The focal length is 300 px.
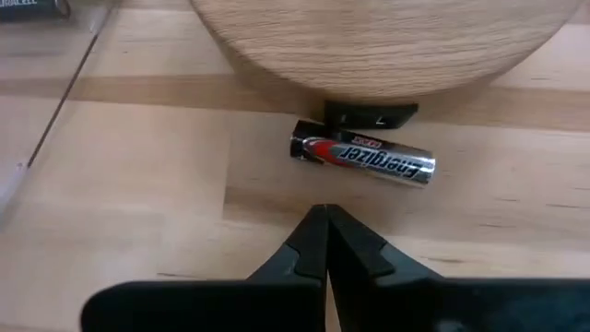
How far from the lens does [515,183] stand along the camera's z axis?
0.368 feet

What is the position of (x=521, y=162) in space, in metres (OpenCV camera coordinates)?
(0.086, -0.002, 0.113)

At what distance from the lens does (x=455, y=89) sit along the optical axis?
0.085 metres

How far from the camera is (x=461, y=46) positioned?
85mm

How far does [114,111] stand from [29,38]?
58 millimetres

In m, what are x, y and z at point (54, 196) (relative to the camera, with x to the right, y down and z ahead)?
(-0.102, 0.012, 0.124)

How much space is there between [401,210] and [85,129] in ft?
0.446

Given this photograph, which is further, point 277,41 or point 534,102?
point 534,102

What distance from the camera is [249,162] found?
120 millimetres

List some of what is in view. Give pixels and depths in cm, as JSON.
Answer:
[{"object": "silver Energizer battery", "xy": [361, 160], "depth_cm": 10.8}]

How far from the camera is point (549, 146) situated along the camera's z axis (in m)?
0.113

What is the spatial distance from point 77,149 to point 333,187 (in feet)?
0.359

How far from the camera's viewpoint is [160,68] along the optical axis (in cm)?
13.0

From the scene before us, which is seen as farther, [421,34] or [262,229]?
[262,229]

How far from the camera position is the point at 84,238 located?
0.121 m

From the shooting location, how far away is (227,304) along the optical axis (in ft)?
0.115

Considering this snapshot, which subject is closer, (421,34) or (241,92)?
(421,34)
